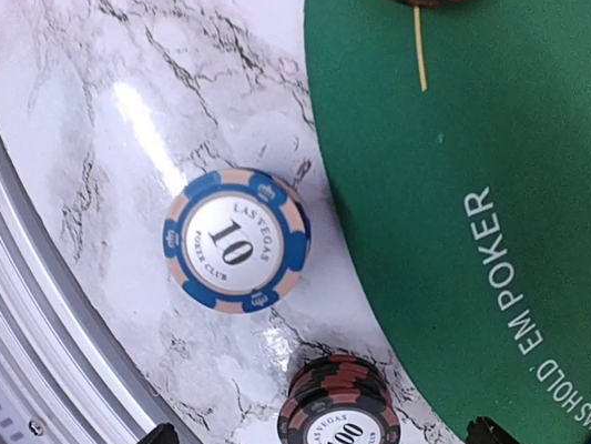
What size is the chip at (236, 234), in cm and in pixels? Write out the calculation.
Real size ≈ 3.9 cm
Endpoints: (232, 169), (241, 312)
Size in the image = √((241 - 232)² + (312 - 169)²) = 143 px
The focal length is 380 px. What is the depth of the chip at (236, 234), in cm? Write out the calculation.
Distance = focal length · real size / size in the image = 380 · 3.9 / 143 = 10.4 cm
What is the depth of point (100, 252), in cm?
13.1
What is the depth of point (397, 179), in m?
0.122
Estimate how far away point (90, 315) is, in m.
0.138
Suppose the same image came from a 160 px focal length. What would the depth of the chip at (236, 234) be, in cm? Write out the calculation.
Distance = focal length · real size / size in the image = 160 · 3.9 / 143 = 4.4 cm
